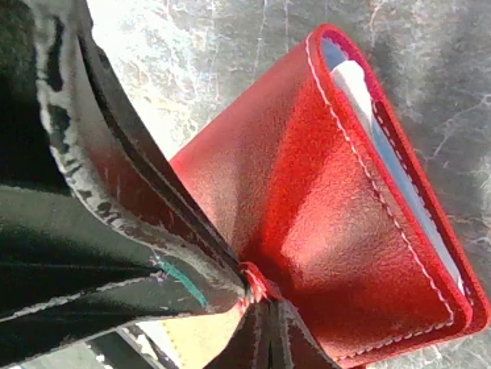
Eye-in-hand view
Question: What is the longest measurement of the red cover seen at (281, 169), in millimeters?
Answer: 74 millimeters or so.

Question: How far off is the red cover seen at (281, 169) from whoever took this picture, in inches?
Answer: 5 inches, roughly.

